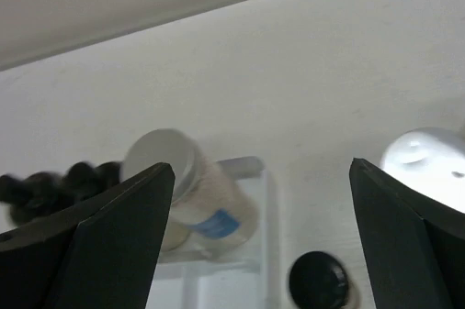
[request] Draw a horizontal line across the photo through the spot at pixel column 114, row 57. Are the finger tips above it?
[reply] no
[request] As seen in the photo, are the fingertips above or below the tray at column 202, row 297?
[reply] above
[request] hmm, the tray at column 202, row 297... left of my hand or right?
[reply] left
